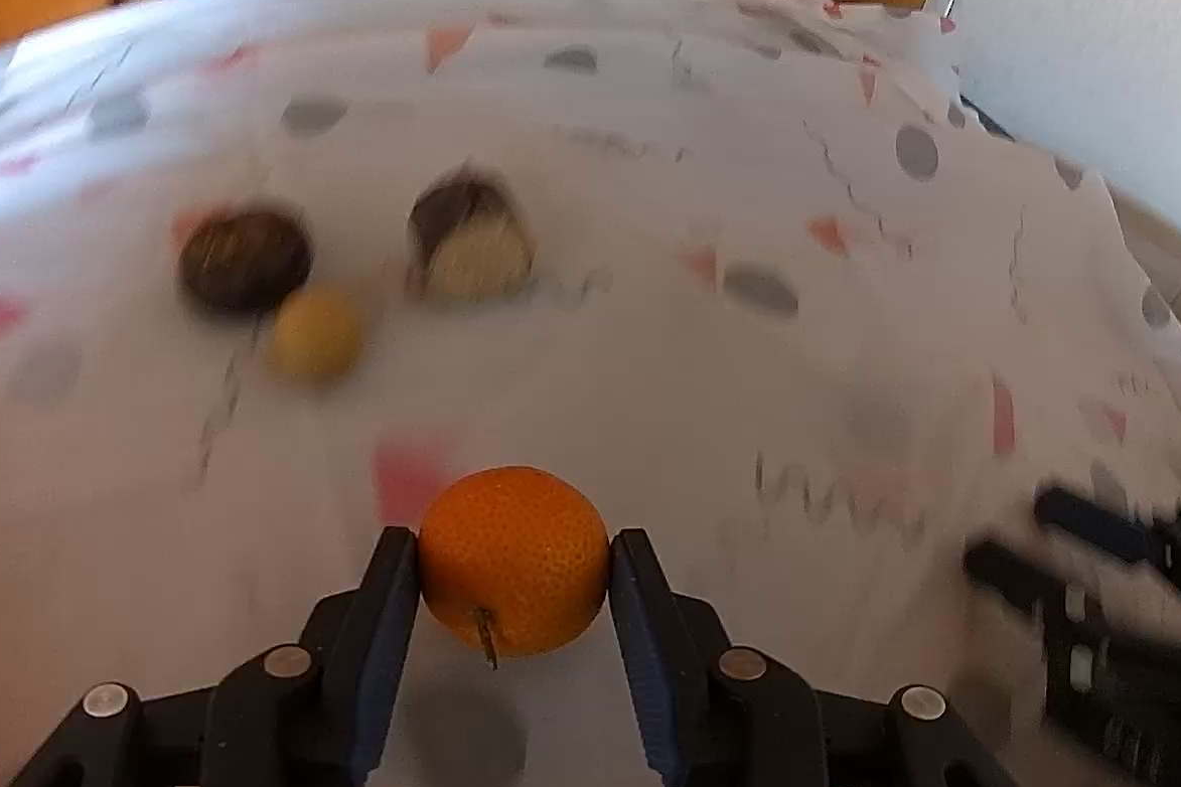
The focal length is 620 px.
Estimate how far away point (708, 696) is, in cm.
7.2
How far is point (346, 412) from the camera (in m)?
0.17
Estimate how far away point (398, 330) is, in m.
0.19
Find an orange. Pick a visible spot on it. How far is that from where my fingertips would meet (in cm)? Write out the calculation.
Where the fingertips would meet: at (510, 544), depth ≈ 13.1 cm
Orange: at (513, 564), depth ≈ 10.1 cm
Ahead = object depth - fingertip depth = 10.1 - 13.1 = -3.0 cm
Right of the fingertips ≈ 0.1 cm
Down from the fingertips ≈ -0.4 cm
Distance = √(ahead² + right² + down²) = √((-3.0)² + 0.1² + (-0.4)²) = 3.0 cm
